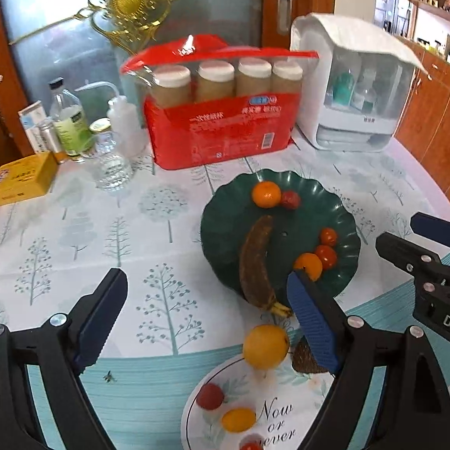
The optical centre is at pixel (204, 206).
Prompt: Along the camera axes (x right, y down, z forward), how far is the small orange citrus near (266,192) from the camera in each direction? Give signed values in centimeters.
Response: (9.6, -2.5, 35.5)

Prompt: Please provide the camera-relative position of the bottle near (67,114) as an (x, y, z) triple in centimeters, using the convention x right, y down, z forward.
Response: (-28.6, -19.8, 40.8)

